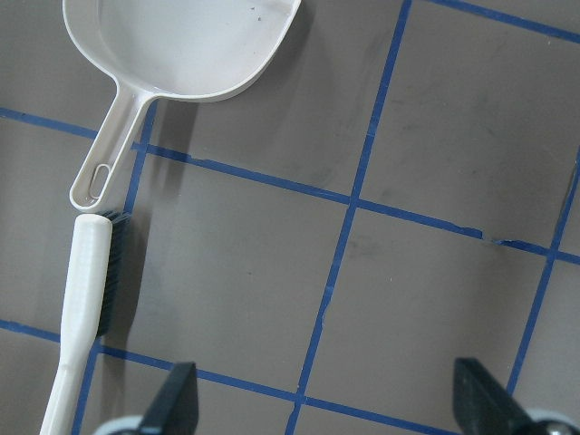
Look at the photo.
From this vantage point, how far off is the brush handle located at (93, 228)? (Unit: cm) Roughly is fine. Leave out the unit.
Answer:
42
From this vantage point, how far off is the dustpan handle located at (123, 120)? (Unit: cm) Roughly is fine. Leave out the unit.
Answer:
41
What is the distance between the brush handle located at (93, 228) and the dustpan handle located at (123, 120), measured point to point? (Unit: cm) Roughly is fine. Leave out the unit.
Answer:
11
Estimate the physical length of the dustpan handle located at (123, 120) from the picture. (Unit: cm) Roughly is fine. Leave out the unit.
Answer:
13
